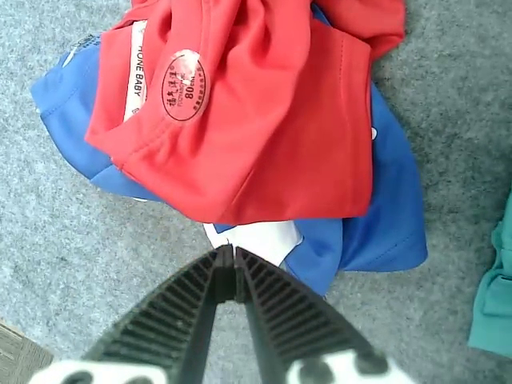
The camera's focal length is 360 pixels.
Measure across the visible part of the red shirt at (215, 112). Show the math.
True size ≈ 15.2 cm
Edge pixels: (93, 112), (369, 112)
Size in the image = 369 − 93 = 276 px
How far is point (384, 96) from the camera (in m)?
0.26
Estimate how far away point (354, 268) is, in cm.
23.9
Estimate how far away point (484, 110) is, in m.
0.25
